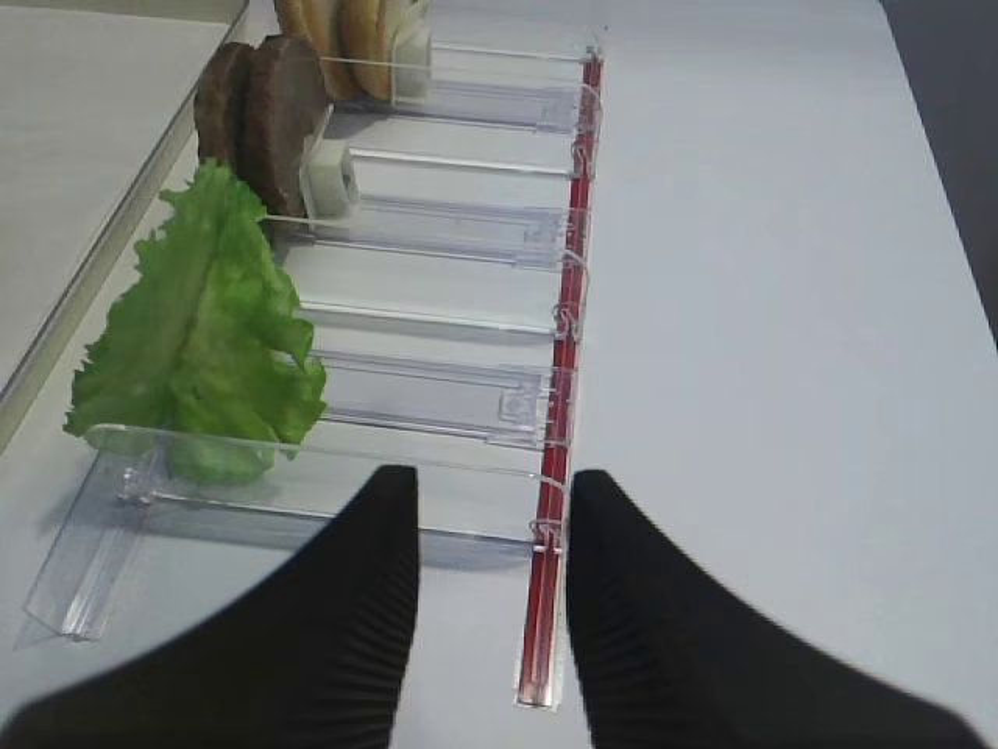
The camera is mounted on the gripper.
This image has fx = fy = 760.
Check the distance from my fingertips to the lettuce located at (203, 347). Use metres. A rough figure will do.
~0.20 metres.
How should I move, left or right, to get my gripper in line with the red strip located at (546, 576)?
Right.
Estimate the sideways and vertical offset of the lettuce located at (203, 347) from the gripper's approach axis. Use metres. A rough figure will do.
Left 0.11 metres / down 0.04 metres.
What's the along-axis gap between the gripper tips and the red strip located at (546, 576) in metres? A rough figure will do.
~0.14 metres.
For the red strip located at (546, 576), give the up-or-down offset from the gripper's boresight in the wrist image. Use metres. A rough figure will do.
Down 0.12 metres.
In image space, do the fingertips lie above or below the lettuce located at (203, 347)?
Below.
